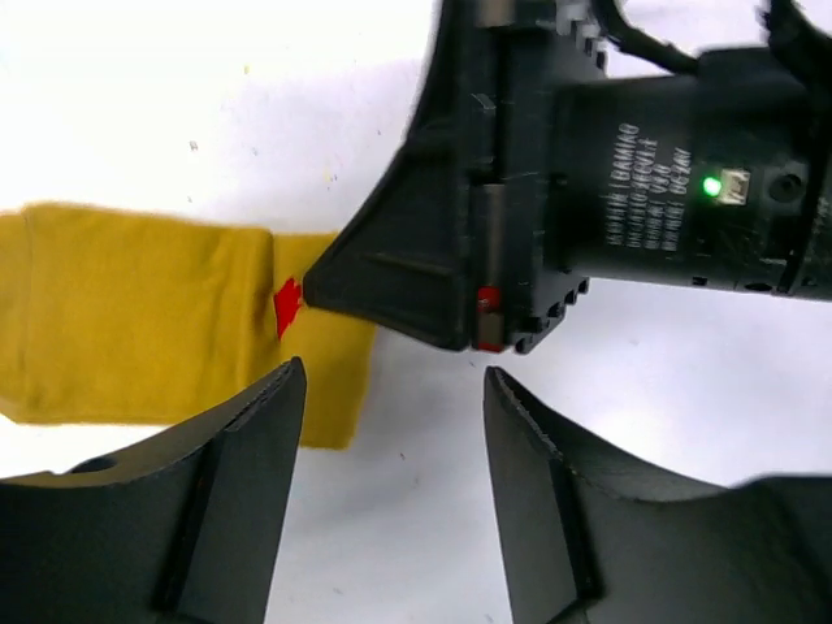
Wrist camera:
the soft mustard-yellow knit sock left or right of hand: left
